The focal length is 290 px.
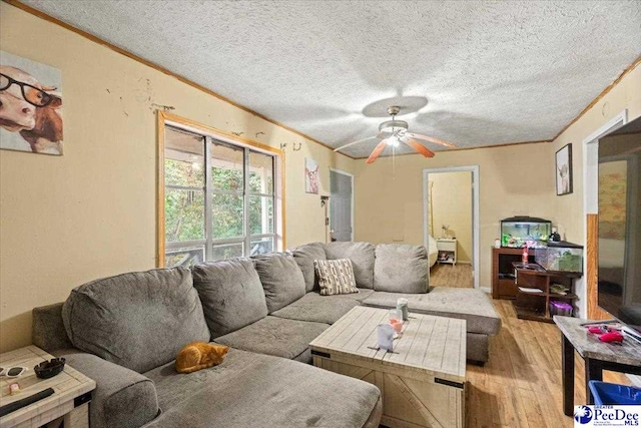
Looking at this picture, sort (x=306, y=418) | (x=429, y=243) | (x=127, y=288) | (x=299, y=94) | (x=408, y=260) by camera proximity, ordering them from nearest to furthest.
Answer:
(x=306, y=418) < (x=127, y=288) < (x=299, y=94) < (x=408, y=260) < (x=429, y=243)

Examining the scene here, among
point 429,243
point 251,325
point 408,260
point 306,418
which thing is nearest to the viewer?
point 306,418

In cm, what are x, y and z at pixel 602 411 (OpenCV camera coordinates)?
(124, 87, 130)

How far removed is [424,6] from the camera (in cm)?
156

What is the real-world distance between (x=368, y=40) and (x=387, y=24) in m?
0.18

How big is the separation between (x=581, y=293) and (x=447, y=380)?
2.96 metres

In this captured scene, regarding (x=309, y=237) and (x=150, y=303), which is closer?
(x=150, y=303)

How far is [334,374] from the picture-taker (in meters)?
1.54

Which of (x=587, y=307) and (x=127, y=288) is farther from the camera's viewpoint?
(x=587, y=307)

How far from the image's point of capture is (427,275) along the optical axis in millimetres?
3246

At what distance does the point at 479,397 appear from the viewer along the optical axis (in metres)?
2.07

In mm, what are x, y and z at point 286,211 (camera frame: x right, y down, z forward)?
(-426, -25, 3738)

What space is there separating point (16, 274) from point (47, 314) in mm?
257

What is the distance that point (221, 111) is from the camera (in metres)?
2.80

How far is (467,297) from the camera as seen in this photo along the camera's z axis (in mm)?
2953

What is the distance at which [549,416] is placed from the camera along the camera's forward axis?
6.11 feet

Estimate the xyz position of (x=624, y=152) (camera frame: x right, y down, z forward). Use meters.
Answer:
(1.75, -0.35, 1.69)

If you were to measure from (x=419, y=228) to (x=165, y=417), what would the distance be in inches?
192

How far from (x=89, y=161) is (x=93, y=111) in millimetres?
319

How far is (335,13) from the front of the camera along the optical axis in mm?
1618

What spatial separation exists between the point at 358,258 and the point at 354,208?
2347 millimetres

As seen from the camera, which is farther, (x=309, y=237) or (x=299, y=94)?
(x=309, y=237)

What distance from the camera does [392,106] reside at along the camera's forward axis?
298 centimetres
